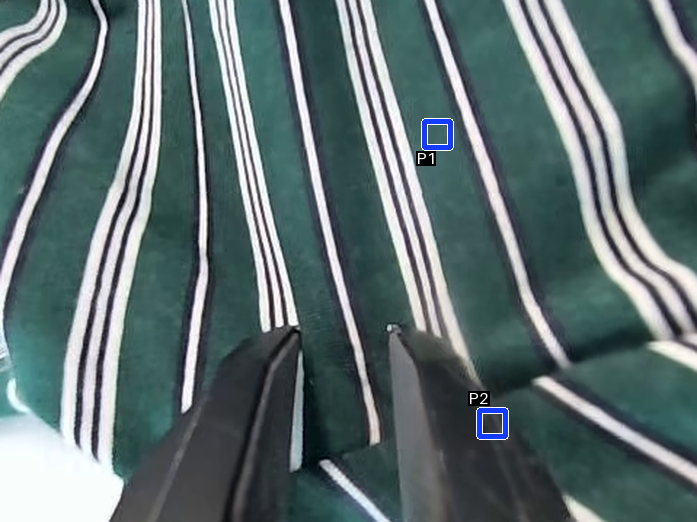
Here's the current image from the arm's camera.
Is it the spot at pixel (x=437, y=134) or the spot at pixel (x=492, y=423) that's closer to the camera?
the spot at pixel (x=492, y=423)
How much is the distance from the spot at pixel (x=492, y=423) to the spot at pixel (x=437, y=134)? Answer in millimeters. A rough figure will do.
68 mm
